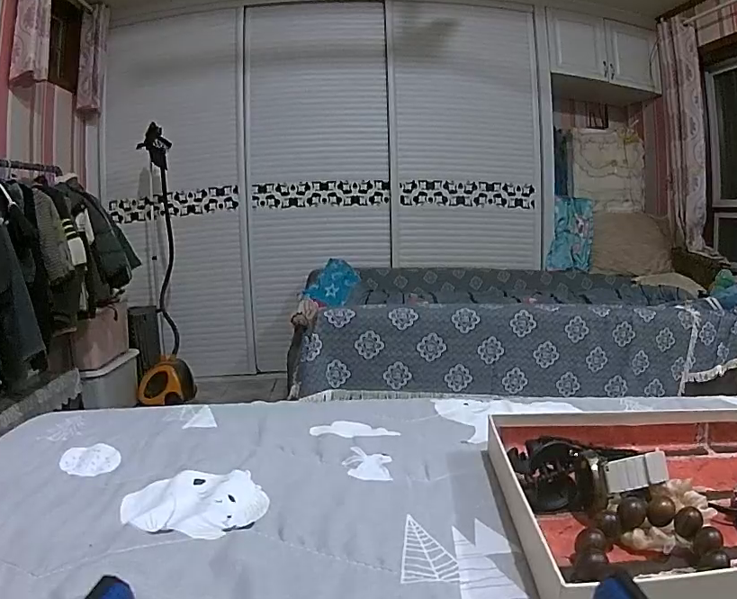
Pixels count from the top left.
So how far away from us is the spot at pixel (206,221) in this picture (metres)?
3.52
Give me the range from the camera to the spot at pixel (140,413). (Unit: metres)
0.56
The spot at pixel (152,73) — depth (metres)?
3.37
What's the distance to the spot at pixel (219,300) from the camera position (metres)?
3.56
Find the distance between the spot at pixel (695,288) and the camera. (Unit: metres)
2.93
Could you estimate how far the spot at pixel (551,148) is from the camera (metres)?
3.57
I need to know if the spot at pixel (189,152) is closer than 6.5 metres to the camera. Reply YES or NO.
YES
